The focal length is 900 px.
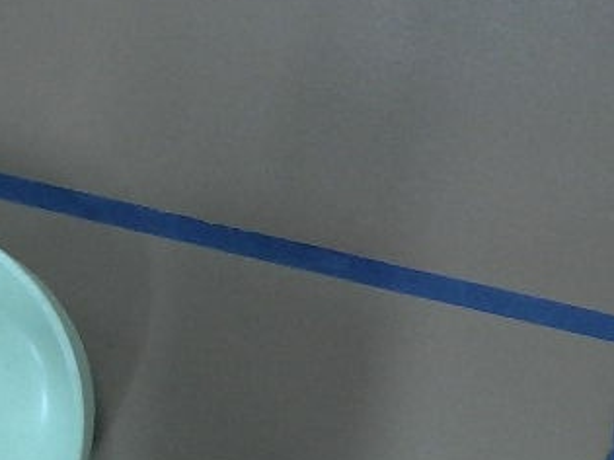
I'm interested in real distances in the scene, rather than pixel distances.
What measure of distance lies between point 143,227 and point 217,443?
0.283 ft

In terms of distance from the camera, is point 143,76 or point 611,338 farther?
point 143,76

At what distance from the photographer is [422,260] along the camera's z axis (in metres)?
0.337

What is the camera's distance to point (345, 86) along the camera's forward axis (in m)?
0.343

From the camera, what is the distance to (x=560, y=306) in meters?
0.329

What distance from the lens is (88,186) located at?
35.4 cm

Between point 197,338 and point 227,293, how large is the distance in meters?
0.020

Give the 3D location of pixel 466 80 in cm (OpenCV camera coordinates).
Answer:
(6.0, -5.7, 33.8)

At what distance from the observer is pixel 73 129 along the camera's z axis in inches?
14.01

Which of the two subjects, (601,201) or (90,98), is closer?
(601,201)

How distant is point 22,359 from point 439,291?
0.157 metres

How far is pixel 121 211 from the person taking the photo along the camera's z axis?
352 mm

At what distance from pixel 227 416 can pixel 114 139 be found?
0.114 meters

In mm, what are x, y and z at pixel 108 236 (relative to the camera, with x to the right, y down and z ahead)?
(-75, 3, 352)

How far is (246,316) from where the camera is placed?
13.55 inches

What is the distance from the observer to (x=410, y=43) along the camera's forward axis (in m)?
0.341

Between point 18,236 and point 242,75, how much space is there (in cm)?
10.5

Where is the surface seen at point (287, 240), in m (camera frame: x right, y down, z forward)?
(-0.007, 0.004, 0.343)

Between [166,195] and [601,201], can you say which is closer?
[601,201]

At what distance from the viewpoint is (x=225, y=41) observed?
350mm
